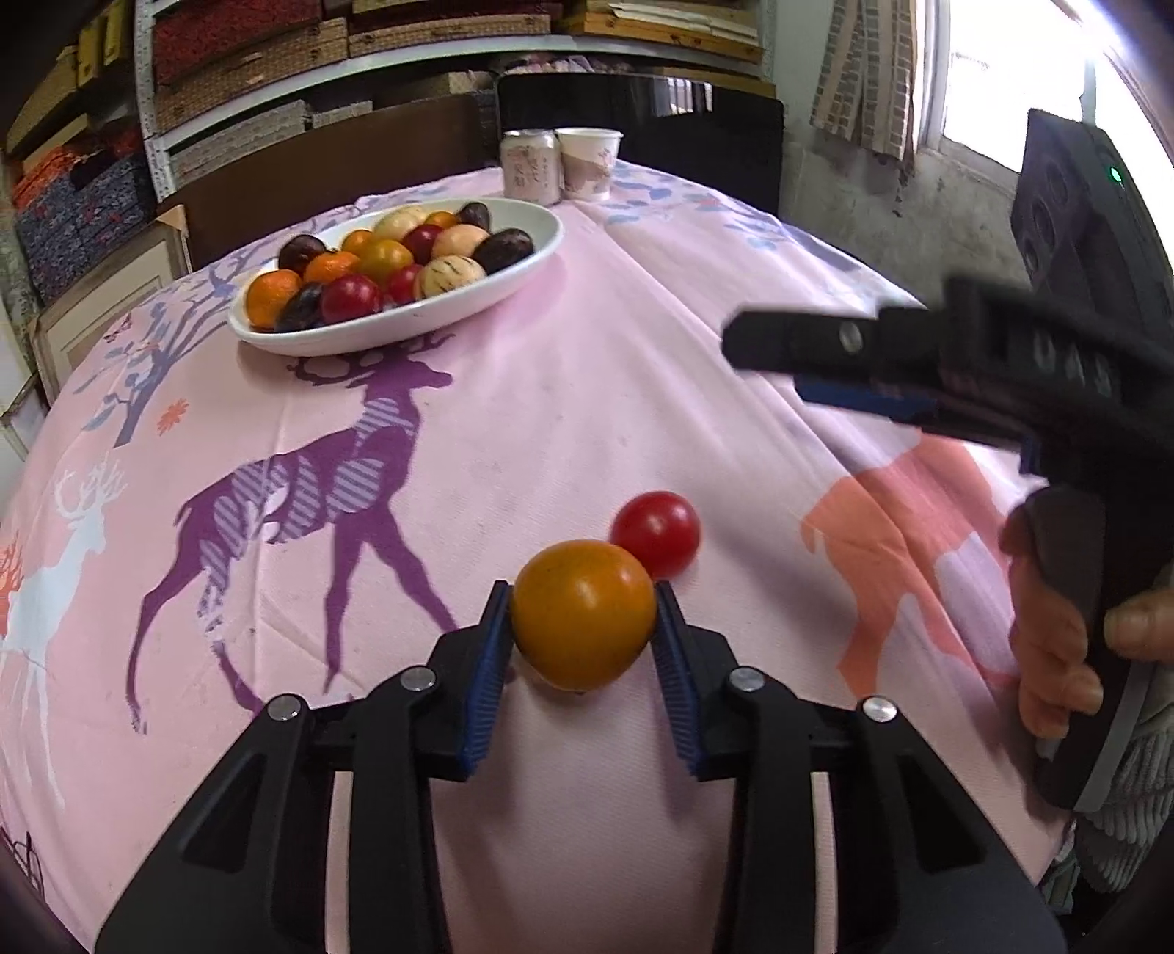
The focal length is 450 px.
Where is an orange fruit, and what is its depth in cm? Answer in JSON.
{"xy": [584, 613], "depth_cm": 9.8}
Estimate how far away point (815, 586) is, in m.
0.142
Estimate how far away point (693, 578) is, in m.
0.148
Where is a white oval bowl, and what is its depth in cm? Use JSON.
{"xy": [441, 312], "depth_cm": 21.9}
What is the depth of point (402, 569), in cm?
15.2
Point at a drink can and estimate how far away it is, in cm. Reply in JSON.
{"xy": [530, 166], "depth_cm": 38.8}
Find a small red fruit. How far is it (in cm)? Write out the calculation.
Pixel: (655, 533)
Edge pixels: (627, 502), (693, 560)
Size in the image = √((693 - 627)² + (560 - 502)²) = 88 px
True size ≈ 2.8 cm
Depth = focal length · true size / size in the image = 450 · 2.8 / 88 = 14.3 cm
